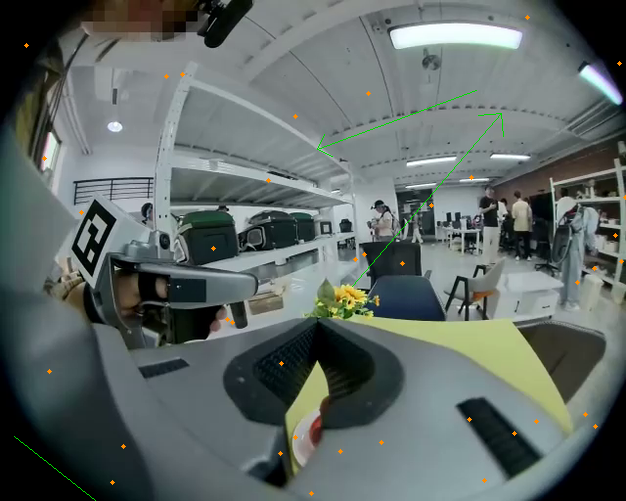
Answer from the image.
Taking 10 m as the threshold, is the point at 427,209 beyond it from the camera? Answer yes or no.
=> No.
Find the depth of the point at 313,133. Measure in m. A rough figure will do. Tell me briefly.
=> About 2.1 m from the camera.
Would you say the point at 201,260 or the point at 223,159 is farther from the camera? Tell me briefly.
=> It would be the point at 223,159.
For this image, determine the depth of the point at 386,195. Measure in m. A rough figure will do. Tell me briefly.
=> About 5.1 m from the camera.
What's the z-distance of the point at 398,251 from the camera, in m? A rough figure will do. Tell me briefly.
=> Close to 1.0 m.
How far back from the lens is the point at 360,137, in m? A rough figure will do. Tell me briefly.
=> It's about 2.3 m away.
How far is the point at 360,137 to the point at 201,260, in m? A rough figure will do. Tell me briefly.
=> It comes to 3.0 m.
